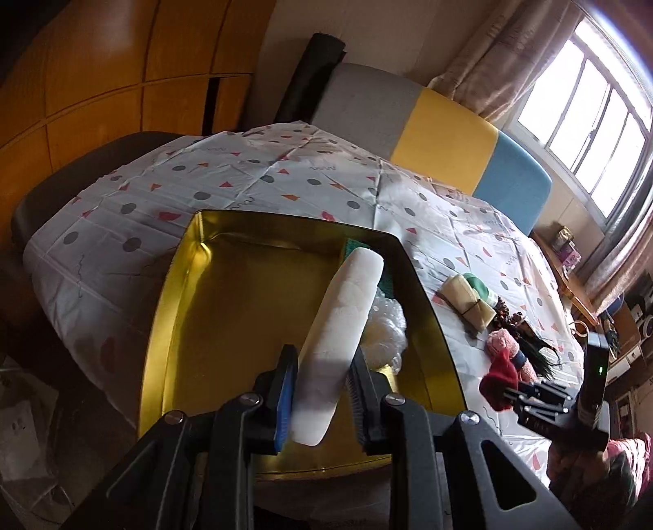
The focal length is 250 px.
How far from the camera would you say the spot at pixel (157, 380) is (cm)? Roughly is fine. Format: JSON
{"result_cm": 16}
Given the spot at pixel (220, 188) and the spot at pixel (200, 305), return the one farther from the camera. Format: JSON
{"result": "spot at pixel (220, 188)"}
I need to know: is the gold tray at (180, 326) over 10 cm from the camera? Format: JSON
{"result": true}
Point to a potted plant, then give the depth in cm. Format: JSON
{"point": null, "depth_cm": null}
